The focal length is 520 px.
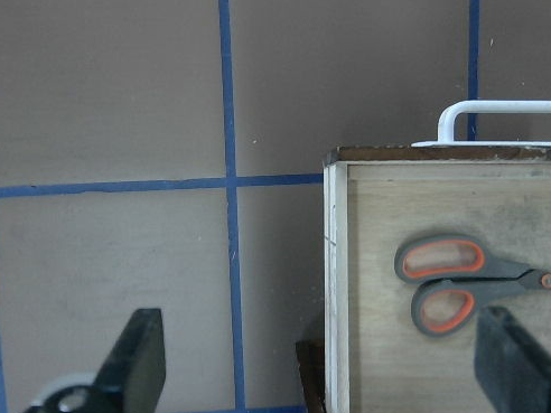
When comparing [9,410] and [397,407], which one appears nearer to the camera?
[397,407]

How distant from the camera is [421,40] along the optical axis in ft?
1.636

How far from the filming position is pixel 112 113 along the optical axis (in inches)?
19.57

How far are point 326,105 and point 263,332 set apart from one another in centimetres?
23.6

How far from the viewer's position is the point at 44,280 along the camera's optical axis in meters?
0.517

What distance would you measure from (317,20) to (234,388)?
1.233 ft

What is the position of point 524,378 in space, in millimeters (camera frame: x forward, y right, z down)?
(113, 54, 37)

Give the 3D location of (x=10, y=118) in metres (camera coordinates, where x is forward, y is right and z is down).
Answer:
(0.493, -0.250, -0.084)

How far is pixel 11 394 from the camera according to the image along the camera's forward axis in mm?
532

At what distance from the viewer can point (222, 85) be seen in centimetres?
49.7

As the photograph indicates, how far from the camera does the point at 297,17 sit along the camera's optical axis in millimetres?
491

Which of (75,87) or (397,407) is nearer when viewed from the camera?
(397,407)

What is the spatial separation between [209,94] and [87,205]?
15.9 cm

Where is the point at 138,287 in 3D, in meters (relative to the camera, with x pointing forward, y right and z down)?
(0.522, -0.135, 0.079)

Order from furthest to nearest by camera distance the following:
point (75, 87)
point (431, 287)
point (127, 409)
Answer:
point (75, 87) > point (431, 287) > point (127, 409)

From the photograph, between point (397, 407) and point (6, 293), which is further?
point (6, 293)

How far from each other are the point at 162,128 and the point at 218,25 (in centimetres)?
11.1

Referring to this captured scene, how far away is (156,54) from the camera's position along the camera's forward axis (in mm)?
490

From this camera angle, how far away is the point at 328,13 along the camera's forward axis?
49.1cm

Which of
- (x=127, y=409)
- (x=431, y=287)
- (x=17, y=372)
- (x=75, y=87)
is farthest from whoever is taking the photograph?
(x=17, y=372)

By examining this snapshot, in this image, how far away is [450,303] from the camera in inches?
16.25

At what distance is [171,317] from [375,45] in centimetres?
33.4

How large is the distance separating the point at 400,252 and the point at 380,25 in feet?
0.750
